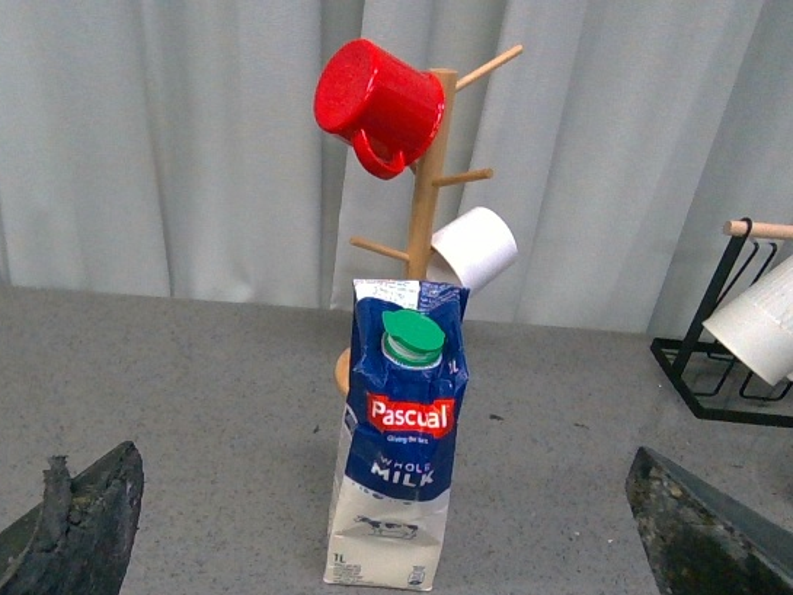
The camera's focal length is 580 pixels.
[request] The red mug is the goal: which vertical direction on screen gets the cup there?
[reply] Up
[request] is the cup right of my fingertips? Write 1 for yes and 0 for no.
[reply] 1
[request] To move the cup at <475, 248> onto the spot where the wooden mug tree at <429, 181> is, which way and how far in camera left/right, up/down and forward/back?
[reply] Left 5 centimeters; up 5 centimeters; back 4 centimeters
